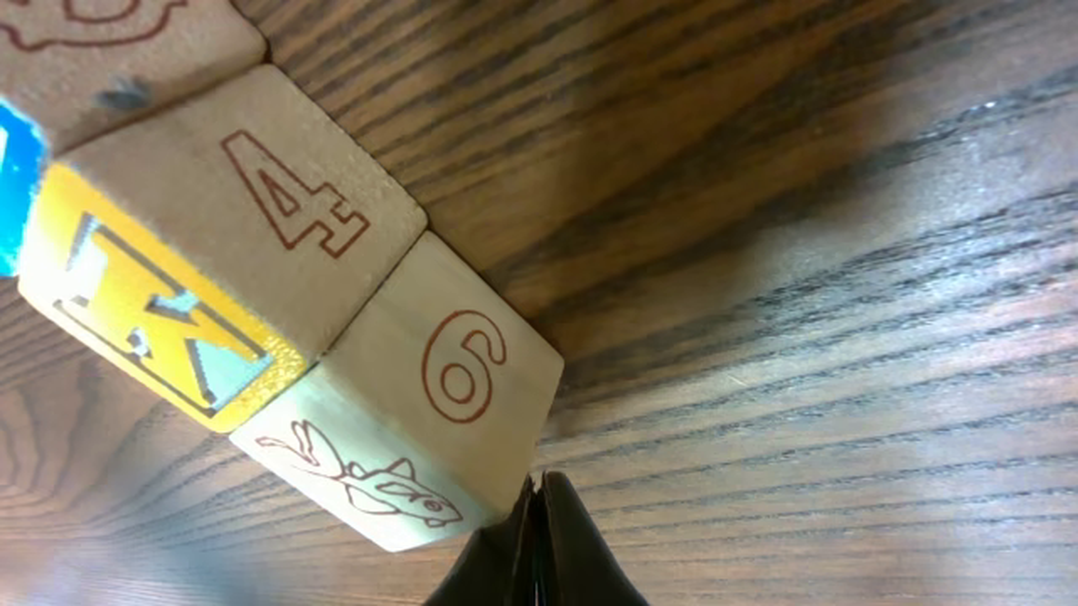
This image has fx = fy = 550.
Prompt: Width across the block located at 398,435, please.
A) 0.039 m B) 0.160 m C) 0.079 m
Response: A)

